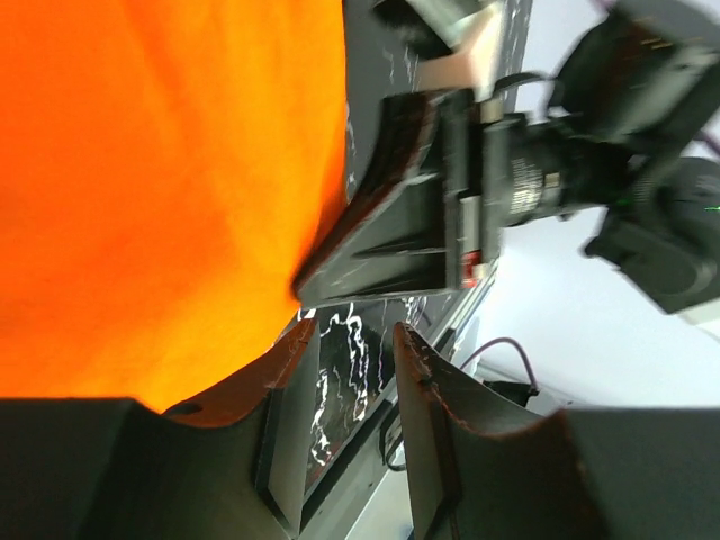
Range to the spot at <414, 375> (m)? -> 0.10 m.
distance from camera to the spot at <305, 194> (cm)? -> 21 cm.
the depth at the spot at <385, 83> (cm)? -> 28 cm.
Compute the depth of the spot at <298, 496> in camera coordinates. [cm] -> 9 cm.
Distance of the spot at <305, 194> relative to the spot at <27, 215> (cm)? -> 11 cm.
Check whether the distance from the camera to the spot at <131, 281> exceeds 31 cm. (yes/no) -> No.
